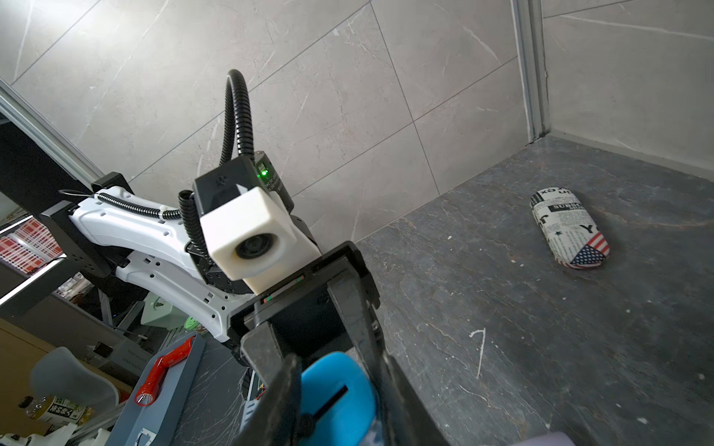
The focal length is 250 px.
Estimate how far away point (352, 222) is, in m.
0.746
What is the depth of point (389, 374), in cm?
8.2
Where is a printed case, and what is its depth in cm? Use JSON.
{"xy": [568, 228], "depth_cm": 37.0}
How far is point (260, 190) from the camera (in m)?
0.115
